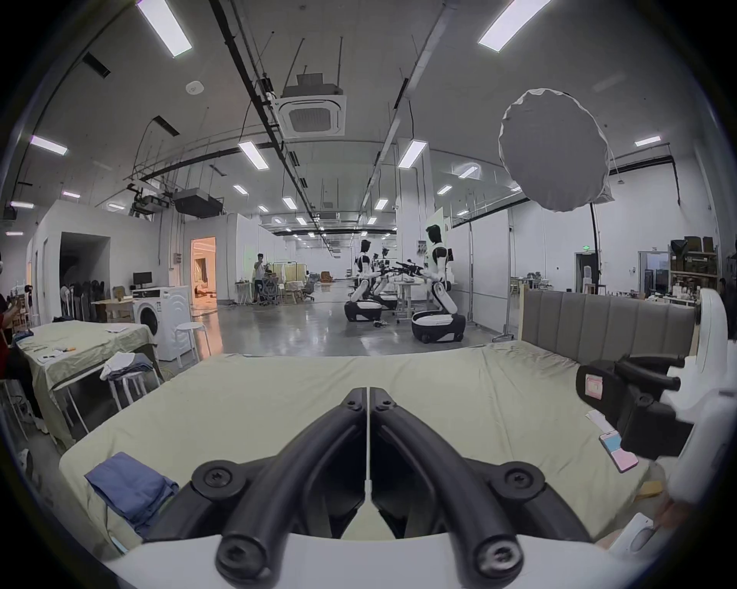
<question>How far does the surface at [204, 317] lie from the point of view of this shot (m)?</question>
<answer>The camera is 4.373 m from the surface at [204, 317].</answer>
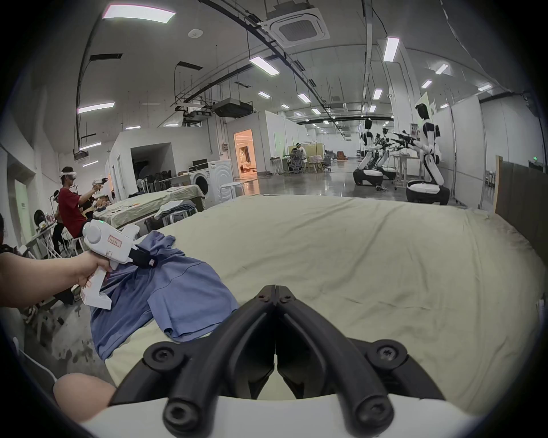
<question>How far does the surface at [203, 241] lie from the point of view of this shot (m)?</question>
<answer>The camera is 0.555 m from the surface at [203, 241].</answer>
